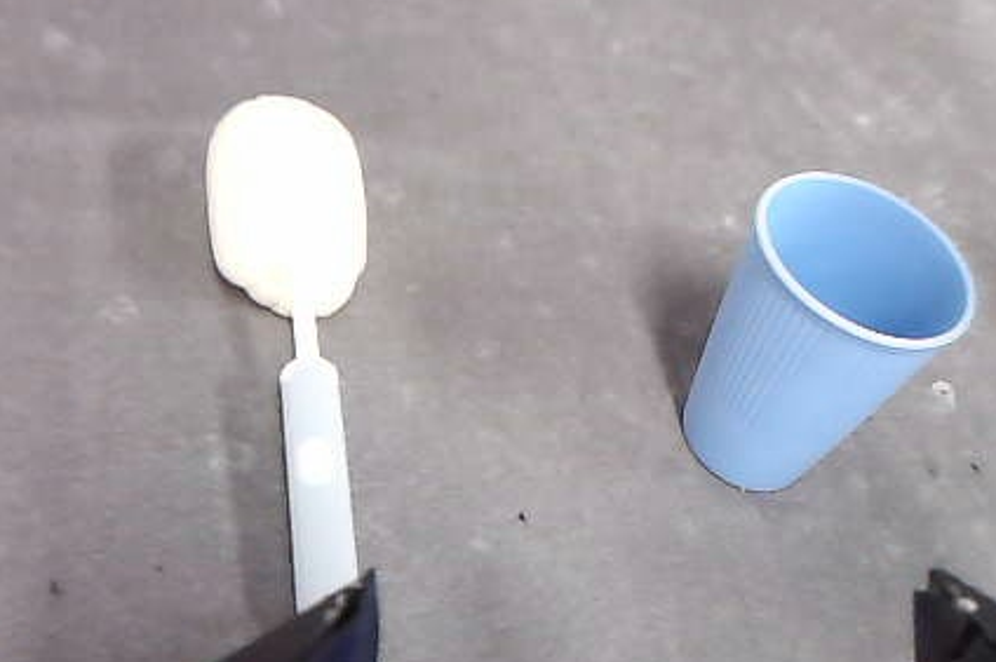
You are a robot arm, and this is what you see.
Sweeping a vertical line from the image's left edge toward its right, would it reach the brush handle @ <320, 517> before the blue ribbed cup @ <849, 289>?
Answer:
yes
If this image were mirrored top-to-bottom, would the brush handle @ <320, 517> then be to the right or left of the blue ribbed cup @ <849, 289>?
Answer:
left
